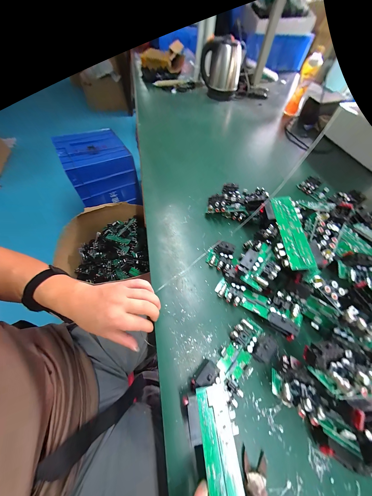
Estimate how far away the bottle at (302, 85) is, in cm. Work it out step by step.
Edges: (322, 45), (285, 115)
True size ≈ 35.4 cm
Apparent size = √((322 - 285)² + (115 - 45)²) = 79 px
Focal length ≈ 160 px
Depth = focal length × true size / apparent size = 160 × 35.4 / 79 = 71.7 cm
